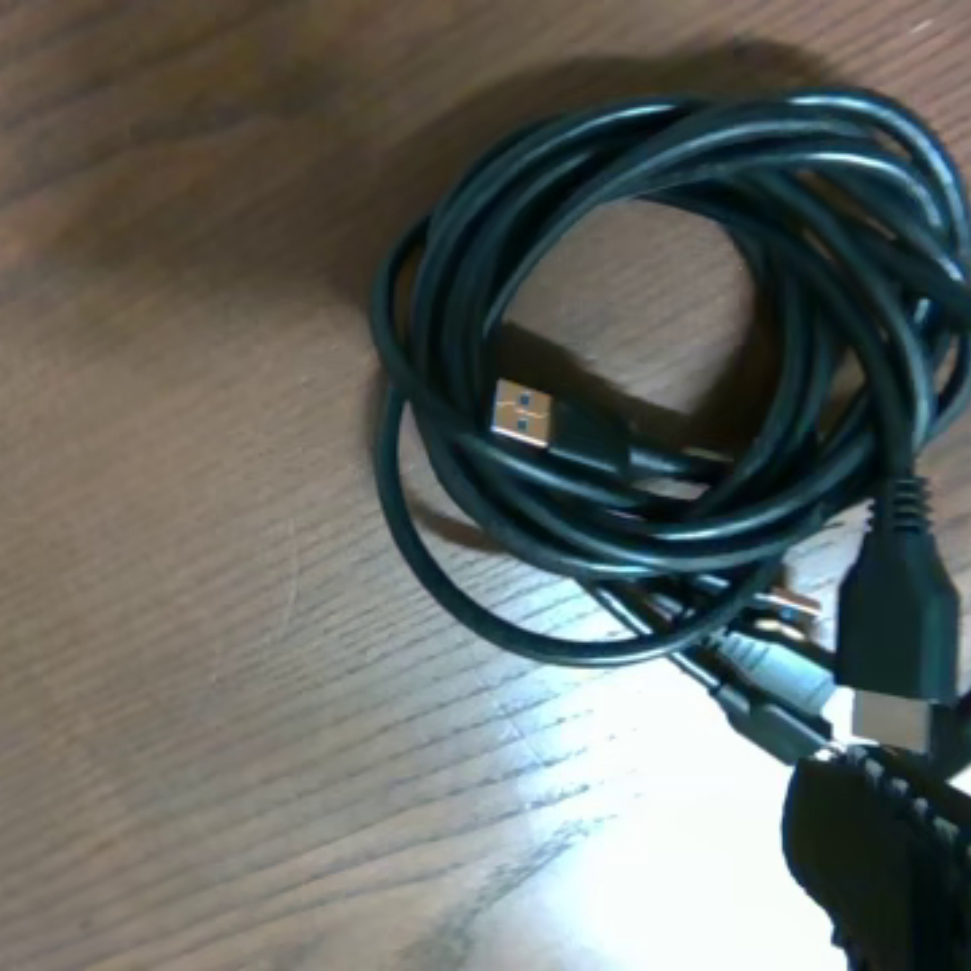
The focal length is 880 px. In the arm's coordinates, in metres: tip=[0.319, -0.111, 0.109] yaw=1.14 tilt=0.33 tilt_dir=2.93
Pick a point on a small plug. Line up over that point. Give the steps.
Small plug: pixel (894, 594)
Where the gripper would land: (424, 569)
Gap right in the image ≈ 0.090 m
Gap up in the image ≈ 0.005 m (as if seen from straight overhead; perspective puts the point's pixel below the landing spot)
Image right, in the arm's axes = (cos(yaw), sin(yaw)) = (cos(1.14), sin(1.14)) = (0.418, 0.909)
Image up, in the arm's axes = (-sin(yaw), cos(yaw)) = (-0.909, 0.418)
Move = gap right · image right + gap up · image up = 0.090 · (0.418, 0.909) + 0.005 · (-0.909, 0.418) = (0.033, 0.084) m
New position = tip + move = (0.319, -0.111) + (0.033, 0.084) = (0.352, -0.027) m
Length of the move = √(0.033² + 0.084²) = 0.090 m
Lined up before moving (within 0.02 m)? 0.090 ≥ 0.02, so no
